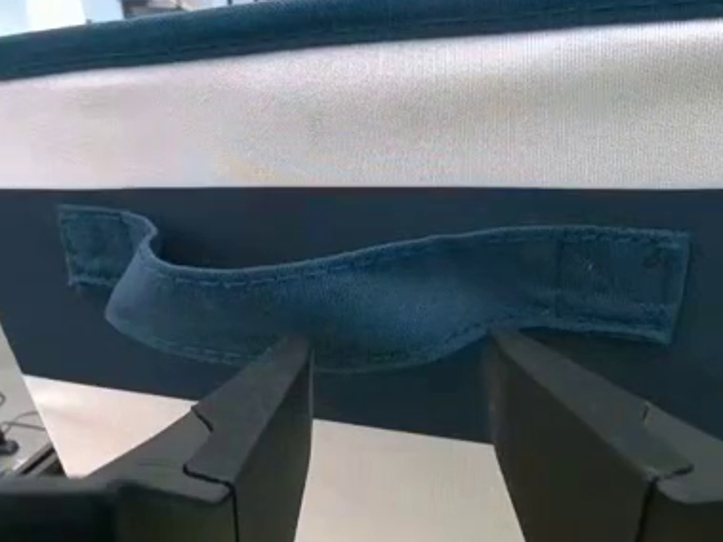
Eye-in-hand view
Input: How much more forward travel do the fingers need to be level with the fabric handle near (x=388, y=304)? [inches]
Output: 0.4 inches.
